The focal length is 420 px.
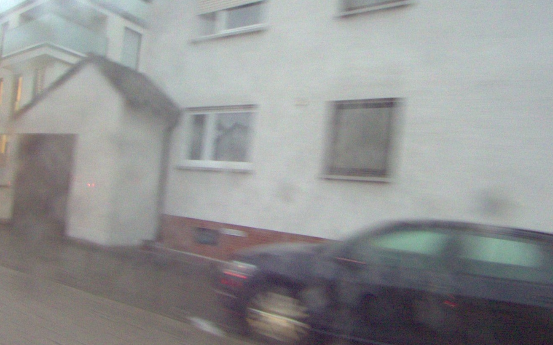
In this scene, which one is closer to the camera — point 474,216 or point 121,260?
point 474,216

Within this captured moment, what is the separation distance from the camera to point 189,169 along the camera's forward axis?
30.0 ft

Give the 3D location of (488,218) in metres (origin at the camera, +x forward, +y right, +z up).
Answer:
(6.23, 3.00, -0.64)

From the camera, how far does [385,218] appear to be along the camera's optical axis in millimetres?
6941

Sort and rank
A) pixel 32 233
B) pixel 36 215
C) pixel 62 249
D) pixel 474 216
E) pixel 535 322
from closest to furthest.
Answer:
pixel 535 322, pixel 474 216, pixel 62 249, pixel 32 233, pixel 36 215

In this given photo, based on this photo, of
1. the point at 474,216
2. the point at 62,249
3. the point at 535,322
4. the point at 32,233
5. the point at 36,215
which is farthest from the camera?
the point at 36,215

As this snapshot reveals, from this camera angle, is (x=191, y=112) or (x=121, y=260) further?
(x=191, y=112)

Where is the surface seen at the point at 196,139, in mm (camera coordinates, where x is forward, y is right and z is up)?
(9788, -1914, 754)

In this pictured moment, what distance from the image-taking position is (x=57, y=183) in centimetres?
937

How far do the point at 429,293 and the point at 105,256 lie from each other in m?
6.41

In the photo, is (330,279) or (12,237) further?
(12,237)

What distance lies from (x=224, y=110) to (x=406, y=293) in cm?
610

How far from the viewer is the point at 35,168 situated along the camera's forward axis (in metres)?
9.86

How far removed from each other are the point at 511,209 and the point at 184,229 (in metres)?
6.05

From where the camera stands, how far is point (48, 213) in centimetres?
940

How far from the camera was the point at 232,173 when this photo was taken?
855 cm

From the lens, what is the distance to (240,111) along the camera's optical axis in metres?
8.78

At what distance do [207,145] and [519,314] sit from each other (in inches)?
266

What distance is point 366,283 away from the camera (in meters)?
3.92

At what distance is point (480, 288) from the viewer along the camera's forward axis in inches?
144

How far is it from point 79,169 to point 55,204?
132cm

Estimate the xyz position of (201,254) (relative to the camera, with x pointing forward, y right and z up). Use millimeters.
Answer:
(8679, -1606, -1681)

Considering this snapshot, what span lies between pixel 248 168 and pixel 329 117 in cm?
193
